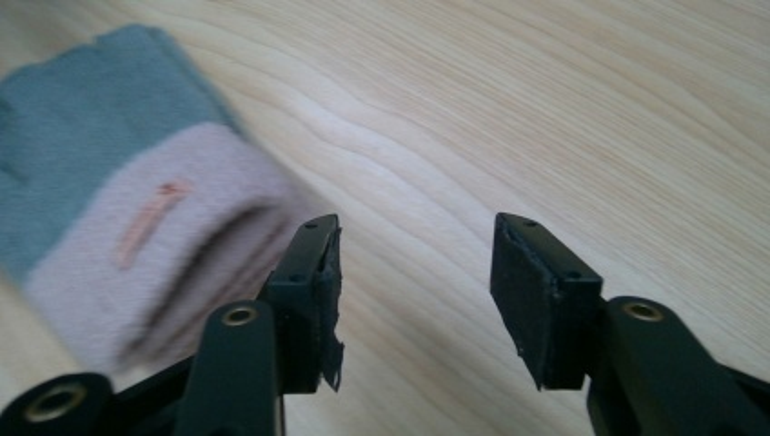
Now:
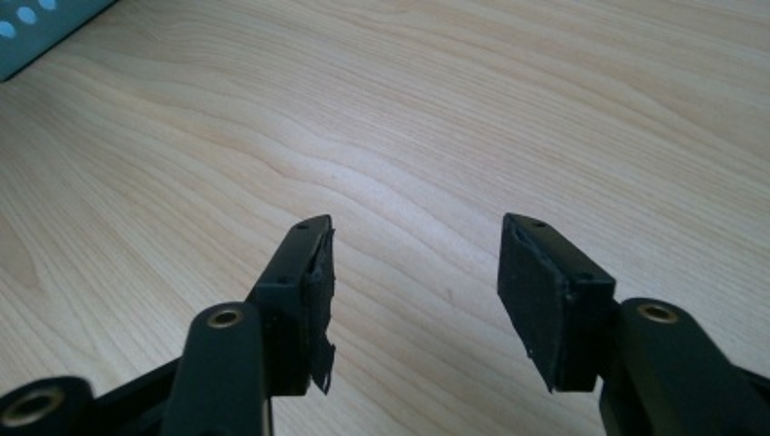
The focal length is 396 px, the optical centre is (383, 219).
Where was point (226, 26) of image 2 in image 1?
out of view
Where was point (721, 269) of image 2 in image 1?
[758, 287]
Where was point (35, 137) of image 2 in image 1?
[42, 62]
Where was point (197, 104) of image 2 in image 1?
[228, 50]
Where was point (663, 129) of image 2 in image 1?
[714, 140]
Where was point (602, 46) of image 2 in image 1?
[660, 45]
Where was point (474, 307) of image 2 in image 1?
hidden
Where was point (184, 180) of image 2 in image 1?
hidden
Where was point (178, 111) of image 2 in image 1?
[207, 55]
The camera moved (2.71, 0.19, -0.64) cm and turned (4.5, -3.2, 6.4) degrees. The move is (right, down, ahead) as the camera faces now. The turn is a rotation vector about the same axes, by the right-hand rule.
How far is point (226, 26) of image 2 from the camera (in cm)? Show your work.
Same point in image 1: out of view, so can't triangulate
Depth ≈ 24.9 cm
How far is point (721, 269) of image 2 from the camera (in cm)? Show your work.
Same point in image 1: (758, 287)
Lens distortion: small
Without the rotation = (758, 287) rotated by (-4.5, 3.2, -6.4) degrees = (815, 277)
Parallax in x = 815 - 721 = 94 px
Pixels from centre = 815 - 383 = 432 px
Depth = (focal length × move right - pixels from centre × move ahead) / parallax = (396 × 2.71 - 432 × (-0.64)) / 94 = (1073.16 - (-276.48)) / 94 = 1349.64 / 94 = 14.4 cm
